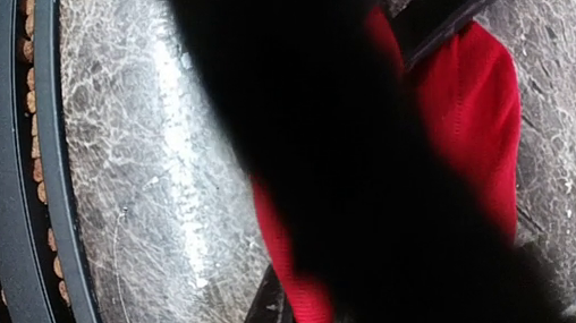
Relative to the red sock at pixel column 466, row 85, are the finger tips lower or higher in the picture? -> Lower
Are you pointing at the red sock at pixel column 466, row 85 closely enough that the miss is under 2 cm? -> No
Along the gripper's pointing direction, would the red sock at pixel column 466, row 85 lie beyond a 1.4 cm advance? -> Yes
